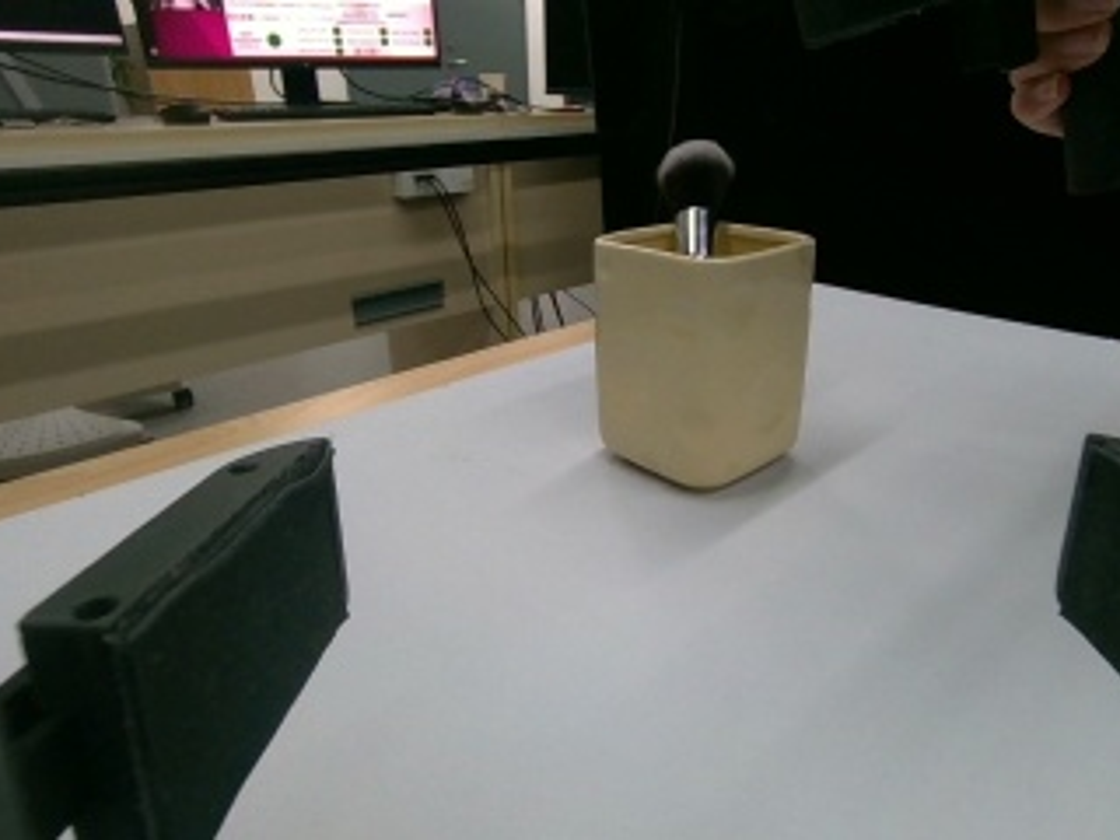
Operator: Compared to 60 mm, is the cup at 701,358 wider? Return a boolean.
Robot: True
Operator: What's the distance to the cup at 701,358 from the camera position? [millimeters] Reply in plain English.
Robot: The cup at 701,358 has a depth from the camera of 321 mm.
